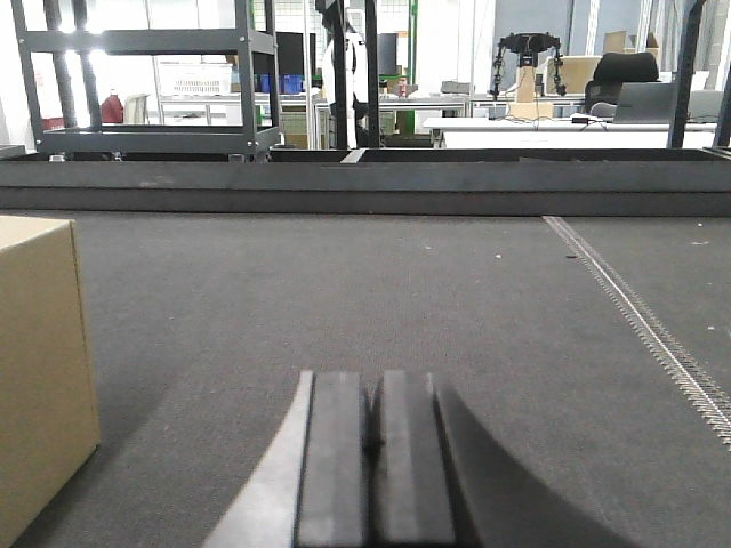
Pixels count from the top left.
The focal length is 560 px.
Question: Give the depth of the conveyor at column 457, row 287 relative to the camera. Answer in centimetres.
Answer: About 64.5 centimetres

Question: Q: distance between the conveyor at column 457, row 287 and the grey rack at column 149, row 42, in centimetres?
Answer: About 142.9 centimetres

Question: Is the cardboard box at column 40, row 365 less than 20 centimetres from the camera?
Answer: Nope

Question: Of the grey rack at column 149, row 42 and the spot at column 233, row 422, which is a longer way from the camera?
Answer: The grey rack at column 149, row 42

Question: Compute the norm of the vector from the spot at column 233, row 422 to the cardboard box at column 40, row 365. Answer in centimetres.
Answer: About 13.5 centimetres

